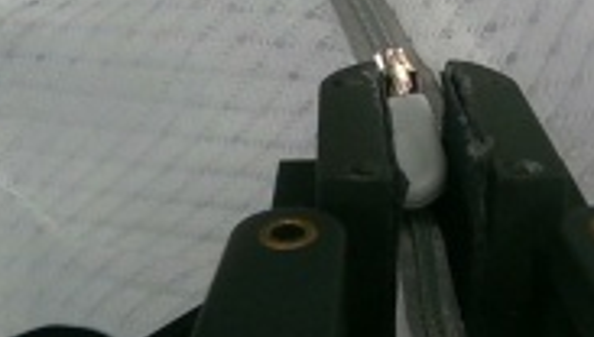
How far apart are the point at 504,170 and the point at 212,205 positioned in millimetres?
66

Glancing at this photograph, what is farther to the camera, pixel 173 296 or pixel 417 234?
pixel 173 296

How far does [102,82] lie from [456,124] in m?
0.087

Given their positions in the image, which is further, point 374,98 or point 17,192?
point 17,192

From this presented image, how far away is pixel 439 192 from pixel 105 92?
0.083m

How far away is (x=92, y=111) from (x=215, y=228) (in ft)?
0.142

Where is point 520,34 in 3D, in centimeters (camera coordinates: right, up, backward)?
(4.1, 2.5, -12.5)

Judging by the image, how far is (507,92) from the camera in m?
0.087

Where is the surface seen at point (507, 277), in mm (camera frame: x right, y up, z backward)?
(23, -12, -74)

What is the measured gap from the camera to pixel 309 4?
0.134 metres

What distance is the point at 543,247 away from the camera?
7.2cm

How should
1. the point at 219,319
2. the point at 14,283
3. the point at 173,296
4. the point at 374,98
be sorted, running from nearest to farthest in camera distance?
the point at 219,319
the point at 374,98
the point at 173,296
the point at 14,283

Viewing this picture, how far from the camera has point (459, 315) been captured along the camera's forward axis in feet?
0.287

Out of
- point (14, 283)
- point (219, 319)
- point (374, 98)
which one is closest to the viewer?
point (219, 319)

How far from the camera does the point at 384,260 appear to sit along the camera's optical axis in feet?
0.247

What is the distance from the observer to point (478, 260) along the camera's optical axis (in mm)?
76

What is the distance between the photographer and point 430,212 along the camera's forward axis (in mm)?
94

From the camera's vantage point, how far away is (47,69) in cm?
15.4

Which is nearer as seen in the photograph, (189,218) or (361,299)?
(361,299)

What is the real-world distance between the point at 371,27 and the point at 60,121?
6.8cm

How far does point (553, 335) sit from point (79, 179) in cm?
10.1

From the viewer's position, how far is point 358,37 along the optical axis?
12.7 cm

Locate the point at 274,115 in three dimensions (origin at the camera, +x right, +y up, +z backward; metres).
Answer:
(-0.004, 0.010, -0.126)
